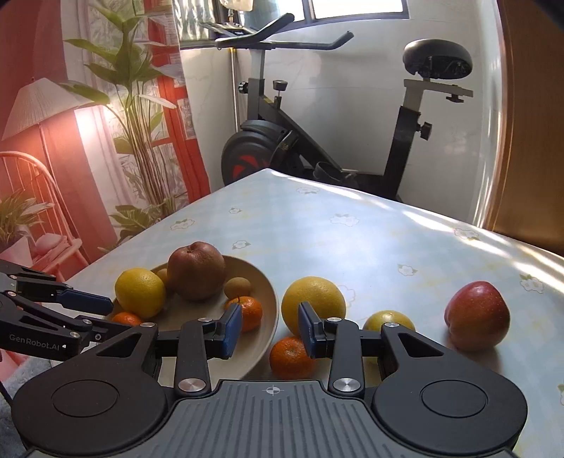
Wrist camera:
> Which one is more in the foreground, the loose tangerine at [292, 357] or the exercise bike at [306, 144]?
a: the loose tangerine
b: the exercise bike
a
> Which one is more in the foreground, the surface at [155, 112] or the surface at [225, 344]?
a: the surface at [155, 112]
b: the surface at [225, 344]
b
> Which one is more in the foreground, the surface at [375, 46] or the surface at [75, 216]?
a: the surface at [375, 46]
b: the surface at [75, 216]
b
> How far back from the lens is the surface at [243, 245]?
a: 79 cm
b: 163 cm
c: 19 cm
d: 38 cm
d
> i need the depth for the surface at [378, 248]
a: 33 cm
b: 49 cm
a
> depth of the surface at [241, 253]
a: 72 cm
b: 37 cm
b
